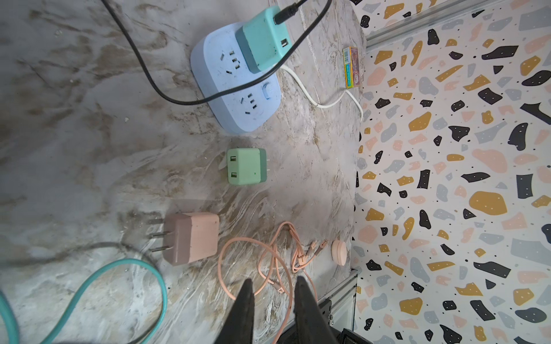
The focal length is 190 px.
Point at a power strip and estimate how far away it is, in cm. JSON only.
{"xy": [242, 110], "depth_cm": 21.2}
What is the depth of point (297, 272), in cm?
36.1
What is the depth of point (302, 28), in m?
0.344
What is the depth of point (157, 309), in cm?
18.3
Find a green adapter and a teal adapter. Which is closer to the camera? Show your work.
Green adapter: at (247, 160), depth ≈ 22.6 cm
Teal adapter: at (263, 36), depth ≈ 18.4 cm
Compare the depths: 18.4 < 22.6
Closer: teal adapter
